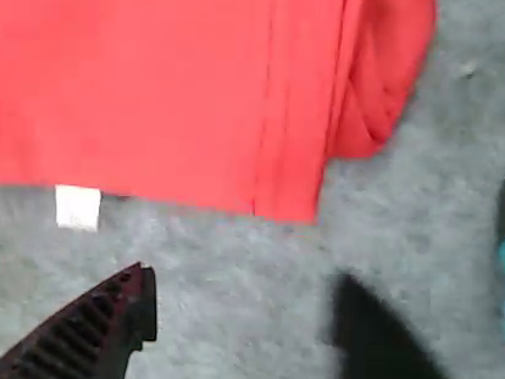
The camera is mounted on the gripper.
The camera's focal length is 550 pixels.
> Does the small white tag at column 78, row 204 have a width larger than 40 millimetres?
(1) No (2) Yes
1
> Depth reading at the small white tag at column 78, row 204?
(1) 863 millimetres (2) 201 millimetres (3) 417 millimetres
2
